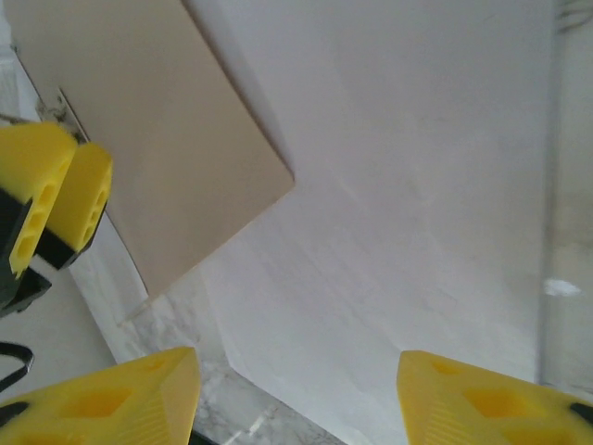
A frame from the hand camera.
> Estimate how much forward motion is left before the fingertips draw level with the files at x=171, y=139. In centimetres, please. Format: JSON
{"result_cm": 14.8}
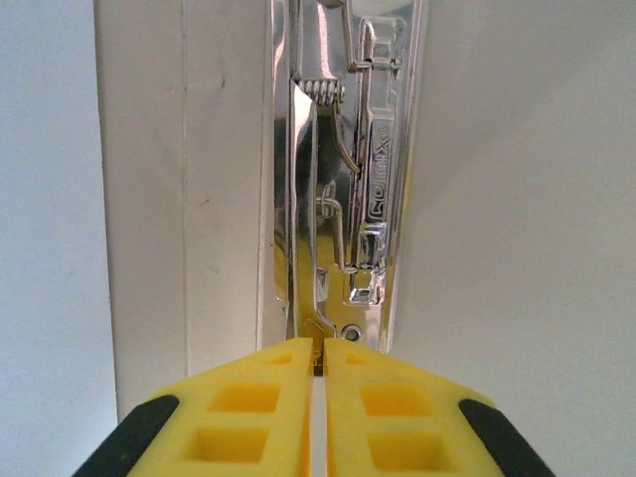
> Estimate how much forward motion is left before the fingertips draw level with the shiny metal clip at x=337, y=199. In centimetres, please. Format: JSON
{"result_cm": 1.3}
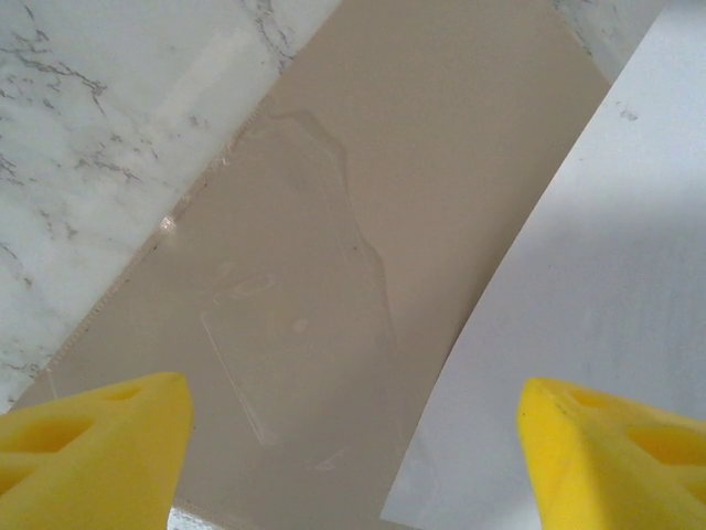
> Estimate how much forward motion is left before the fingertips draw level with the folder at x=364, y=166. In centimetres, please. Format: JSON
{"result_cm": 13.1}
